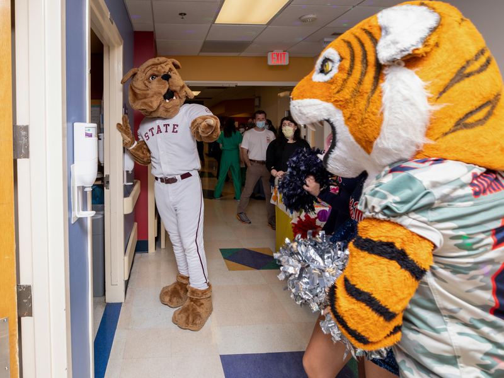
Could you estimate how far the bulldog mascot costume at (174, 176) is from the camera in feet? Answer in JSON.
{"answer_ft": 12.6}
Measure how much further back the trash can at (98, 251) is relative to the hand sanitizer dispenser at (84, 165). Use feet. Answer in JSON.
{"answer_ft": 5.5}
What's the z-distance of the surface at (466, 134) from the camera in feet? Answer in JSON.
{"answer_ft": 6.4}
